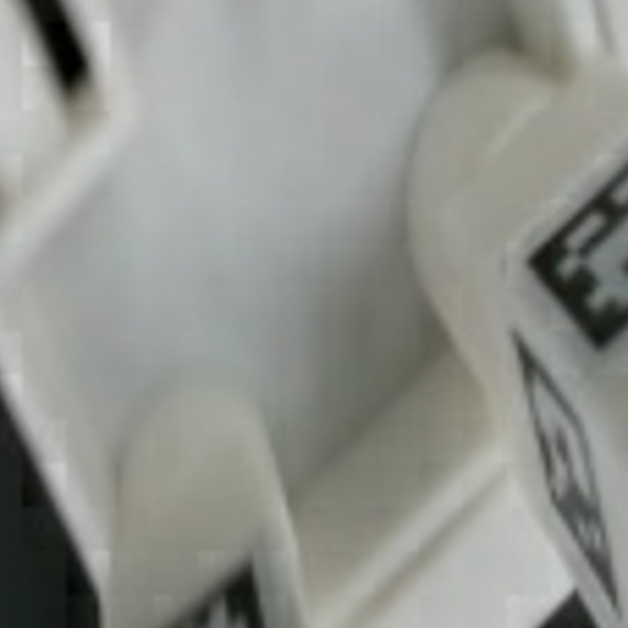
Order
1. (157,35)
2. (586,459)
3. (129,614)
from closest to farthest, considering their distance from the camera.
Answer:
1. (586,459)
2. (129,614)
3. (157,35)

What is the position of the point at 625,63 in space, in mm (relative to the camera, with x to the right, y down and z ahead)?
(52, -24, 157)

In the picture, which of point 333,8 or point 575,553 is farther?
point 333,8

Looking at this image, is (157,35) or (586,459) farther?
(157,35)

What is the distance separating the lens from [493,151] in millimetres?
155

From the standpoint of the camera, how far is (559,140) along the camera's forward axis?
14.7 cm

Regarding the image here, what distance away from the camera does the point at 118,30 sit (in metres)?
0.16

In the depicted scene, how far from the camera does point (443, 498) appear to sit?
16.7 centimetres

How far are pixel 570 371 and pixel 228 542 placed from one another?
0.176ft

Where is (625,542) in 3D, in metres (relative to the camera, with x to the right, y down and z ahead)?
(0.039, 0.016, 0.114)

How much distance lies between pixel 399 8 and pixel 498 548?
0.201ft

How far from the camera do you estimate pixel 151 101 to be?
6.48 inches

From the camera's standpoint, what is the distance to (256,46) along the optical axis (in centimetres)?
16.8

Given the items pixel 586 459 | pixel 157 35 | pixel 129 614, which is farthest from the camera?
pixel 157 35

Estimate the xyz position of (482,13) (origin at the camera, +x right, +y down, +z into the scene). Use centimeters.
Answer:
(3.2, -3.3, 17.8)

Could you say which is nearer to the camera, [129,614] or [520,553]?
[129,614]

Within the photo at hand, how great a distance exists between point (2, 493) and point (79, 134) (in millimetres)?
55

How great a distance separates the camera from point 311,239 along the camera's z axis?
178 mm

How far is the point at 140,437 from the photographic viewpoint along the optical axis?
17.3 cm

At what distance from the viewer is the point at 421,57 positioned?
0.18 m

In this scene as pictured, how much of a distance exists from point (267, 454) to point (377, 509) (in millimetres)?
23

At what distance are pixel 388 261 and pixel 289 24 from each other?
0.115 ft
